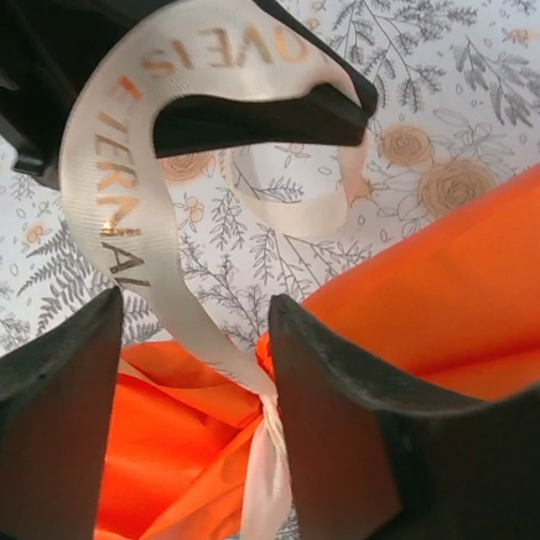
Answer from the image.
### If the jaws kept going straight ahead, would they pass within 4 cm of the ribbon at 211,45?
no

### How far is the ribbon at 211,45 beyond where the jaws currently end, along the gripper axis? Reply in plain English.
Ignoring sideways offset, the ribbon at 211,45 is ahead of the fingertips along the gripper's axis by 2.7 cm.

